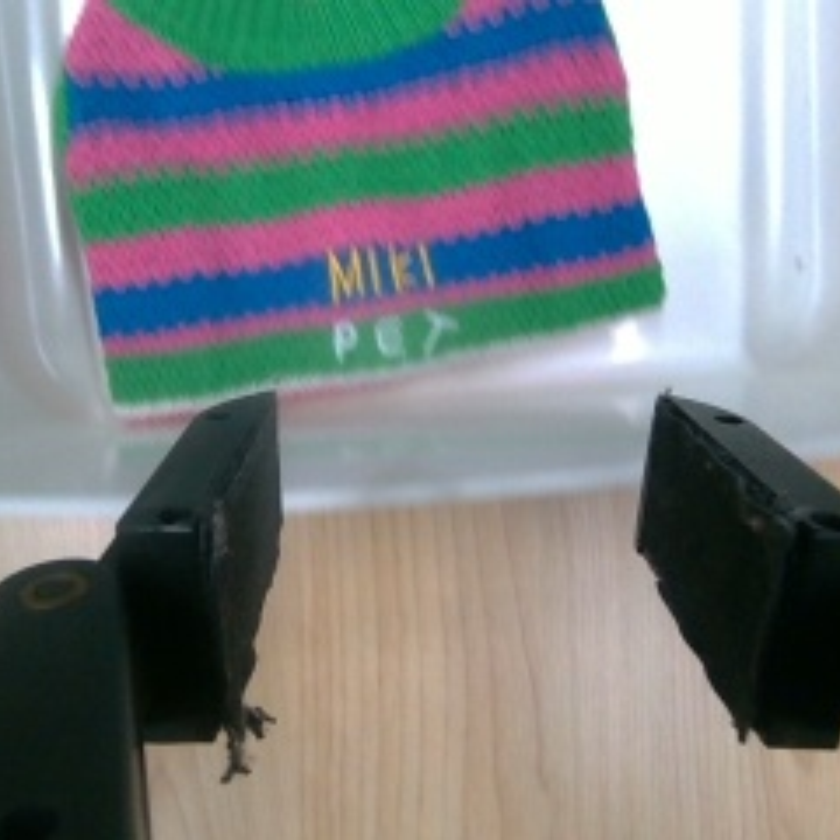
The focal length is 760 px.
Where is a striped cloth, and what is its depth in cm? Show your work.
Pixel: (358, 211)
Endpoints: (76, 215), (628, 123)
Span in the image = √((628 − 76)² + (215 − 123)²) = 560 px
Physical span ≈ 15.7 cm
Depth = focal length × physical span ÷ span in the image = 760 × 15.7 ÷ 560 = 21.3 cm
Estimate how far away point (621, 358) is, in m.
0.24
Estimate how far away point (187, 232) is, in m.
0.21
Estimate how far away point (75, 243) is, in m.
0.23
